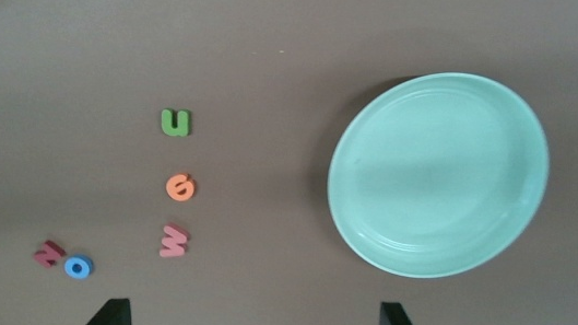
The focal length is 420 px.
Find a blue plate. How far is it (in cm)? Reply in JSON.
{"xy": [438, 176], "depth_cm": 40.0}
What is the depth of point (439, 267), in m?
0.417
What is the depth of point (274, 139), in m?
0.394
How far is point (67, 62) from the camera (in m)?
0.371
